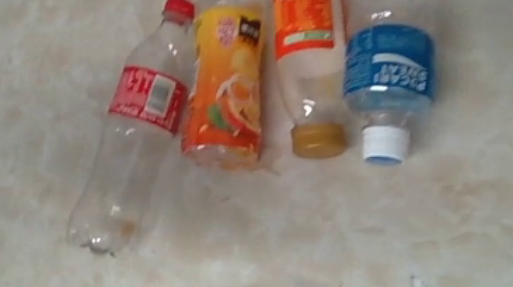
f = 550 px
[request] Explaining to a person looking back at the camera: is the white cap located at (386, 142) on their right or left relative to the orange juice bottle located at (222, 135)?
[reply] Left
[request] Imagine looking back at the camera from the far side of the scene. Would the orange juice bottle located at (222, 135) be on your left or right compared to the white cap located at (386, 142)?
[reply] Right
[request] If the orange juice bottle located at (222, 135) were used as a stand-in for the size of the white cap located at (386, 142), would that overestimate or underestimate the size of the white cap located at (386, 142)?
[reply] Overestimate
